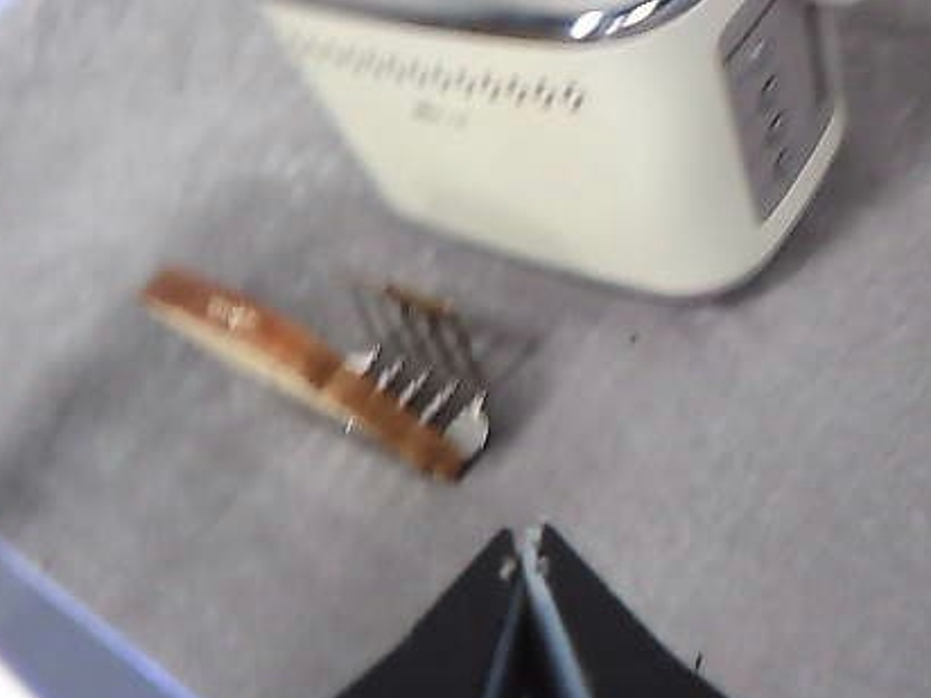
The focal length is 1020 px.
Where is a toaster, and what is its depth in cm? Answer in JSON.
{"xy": [554, 35], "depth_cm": 37.1}
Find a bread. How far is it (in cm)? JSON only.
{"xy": [294, 364], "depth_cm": 39.1}
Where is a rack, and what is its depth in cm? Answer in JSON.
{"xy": [430, 373], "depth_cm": 52.8}
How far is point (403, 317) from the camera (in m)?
0.558
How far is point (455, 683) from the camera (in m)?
0.089
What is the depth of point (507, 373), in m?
0.515
